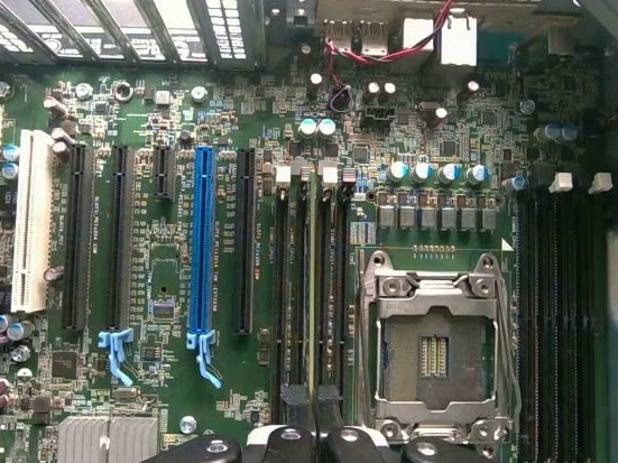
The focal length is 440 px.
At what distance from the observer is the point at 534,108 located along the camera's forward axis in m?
0.237

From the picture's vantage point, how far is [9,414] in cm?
20.7

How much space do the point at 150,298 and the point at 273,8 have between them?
151 millimetres

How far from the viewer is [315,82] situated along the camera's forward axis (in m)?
0.216

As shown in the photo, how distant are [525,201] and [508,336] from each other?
7.0 cm

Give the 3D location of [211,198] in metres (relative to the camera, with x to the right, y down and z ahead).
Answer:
(-0.048, -0.016, 0.213)

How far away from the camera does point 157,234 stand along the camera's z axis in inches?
8.59

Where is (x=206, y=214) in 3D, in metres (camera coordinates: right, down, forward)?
(-0.050, -0.008, 0.213)

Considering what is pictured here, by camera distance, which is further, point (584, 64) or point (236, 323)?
point (584, 64)

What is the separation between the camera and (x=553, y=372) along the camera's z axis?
22.6 centimetres

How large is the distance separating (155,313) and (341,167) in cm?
11.9

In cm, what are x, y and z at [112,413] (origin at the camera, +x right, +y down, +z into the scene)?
(-9.6, 8.9, 21.1)

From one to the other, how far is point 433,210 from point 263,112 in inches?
3.92

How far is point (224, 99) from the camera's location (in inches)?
8.85

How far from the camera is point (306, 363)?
0.216 meters

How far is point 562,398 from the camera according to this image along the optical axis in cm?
22.5

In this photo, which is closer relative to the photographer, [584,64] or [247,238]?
[247,238]

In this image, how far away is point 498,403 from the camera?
0.731 feet

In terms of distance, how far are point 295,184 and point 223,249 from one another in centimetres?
4.8

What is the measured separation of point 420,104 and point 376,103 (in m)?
0.022

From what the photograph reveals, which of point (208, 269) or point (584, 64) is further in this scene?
point (584, 64)
